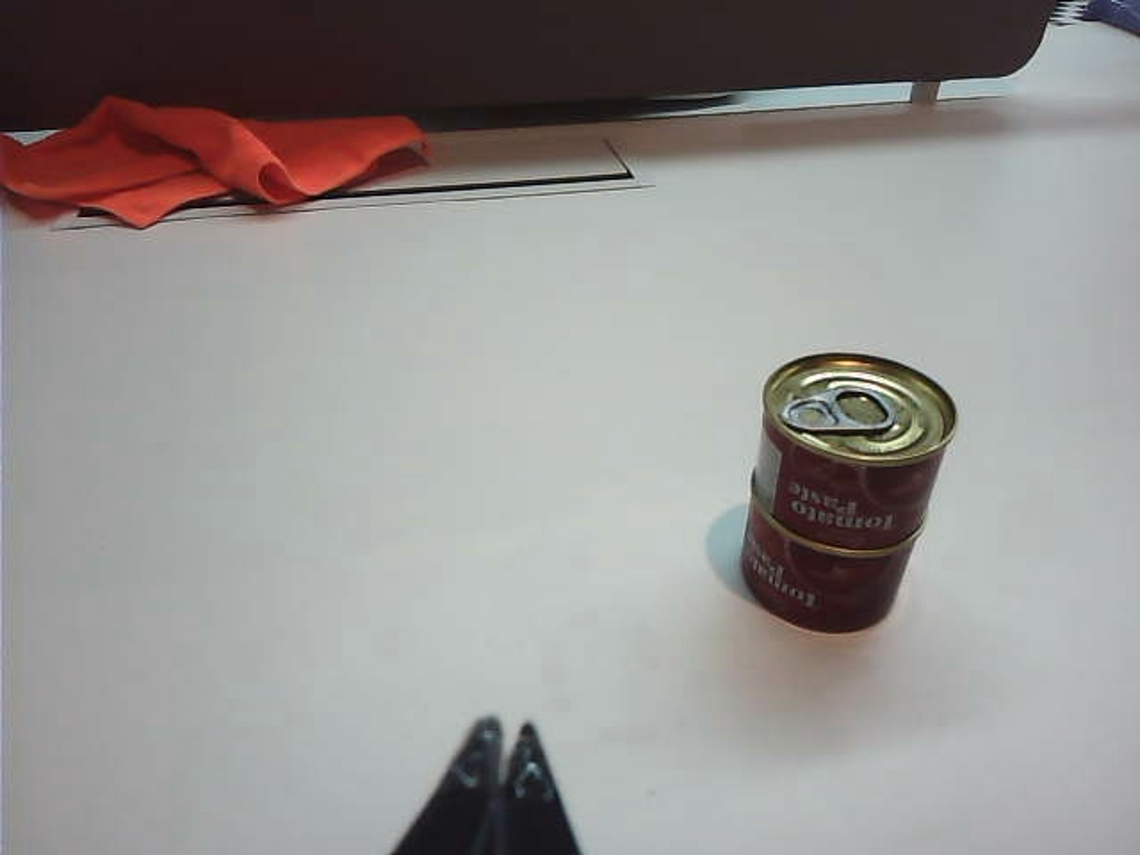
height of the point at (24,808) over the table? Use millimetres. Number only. 0
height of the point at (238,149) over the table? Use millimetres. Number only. 33
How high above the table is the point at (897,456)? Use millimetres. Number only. 74
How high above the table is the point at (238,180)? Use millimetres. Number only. 17
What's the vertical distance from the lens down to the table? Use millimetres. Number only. 211
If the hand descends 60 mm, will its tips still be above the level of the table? Yep
